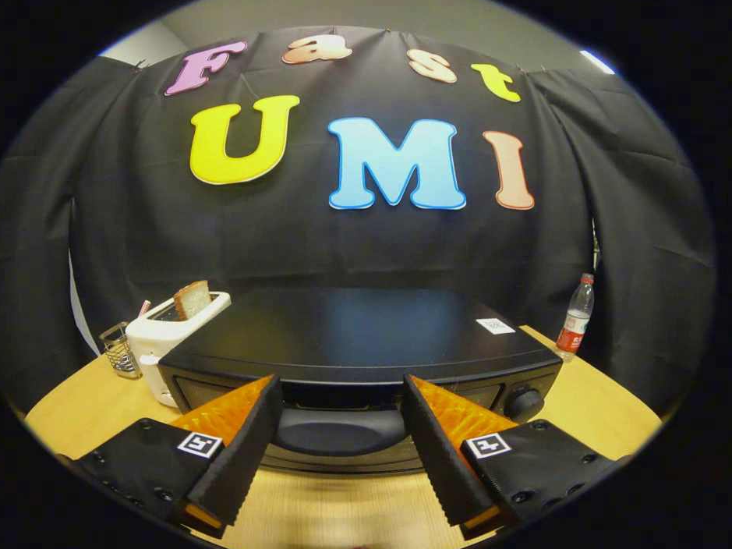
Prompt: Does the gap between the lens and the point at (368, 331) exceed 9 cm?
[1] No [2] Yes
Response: [2]

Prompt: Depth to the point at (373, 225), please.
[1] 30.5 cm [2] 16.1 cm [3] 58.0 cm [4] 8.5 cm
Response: [3]

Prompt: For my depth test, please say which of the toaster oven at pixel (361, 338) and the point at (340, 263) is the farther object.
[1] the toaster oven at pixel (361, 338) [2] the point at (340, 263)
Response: [2]

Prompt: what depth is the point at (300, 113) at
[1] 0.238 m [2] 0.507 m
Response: [2]

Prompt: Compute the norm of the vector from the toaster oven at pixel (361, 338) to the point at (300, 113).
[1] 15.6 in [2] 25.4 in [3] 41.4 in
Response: [2]

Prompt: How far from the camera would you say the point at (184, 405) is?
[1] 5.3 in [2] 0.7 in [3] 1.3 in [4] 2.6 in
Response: [1]

